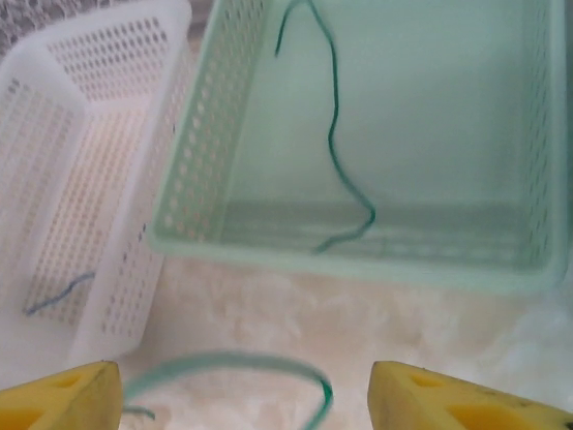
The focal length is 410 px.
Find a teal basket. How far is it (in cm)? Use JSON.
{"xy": [451, 132], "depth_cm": 31.2}
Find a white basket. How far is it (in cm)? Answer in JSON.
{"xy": [47, 196], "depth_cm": 48.2}
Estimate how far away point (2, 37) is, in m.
0.596
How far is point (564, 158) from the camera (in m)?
0.200
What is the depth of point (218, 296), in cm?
35.3
